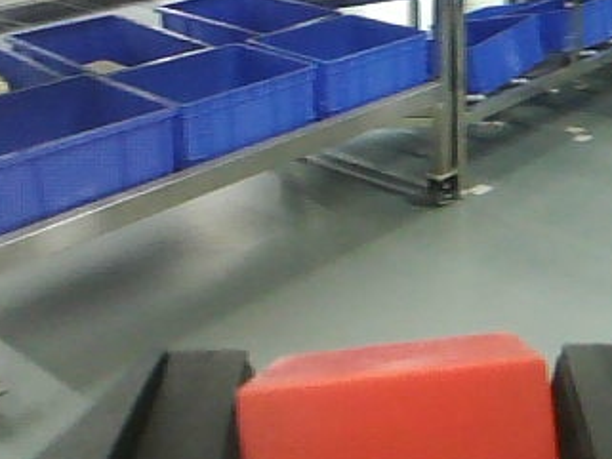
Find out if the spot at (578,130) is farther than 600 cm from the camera No
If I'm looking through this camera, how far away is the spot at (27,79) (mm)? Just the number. 2355
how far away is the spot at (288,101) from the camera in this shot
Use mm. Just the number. 2265
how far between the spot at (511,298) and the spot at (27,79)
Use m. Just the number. 1.290
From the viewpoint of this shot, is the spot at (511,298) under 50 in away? No
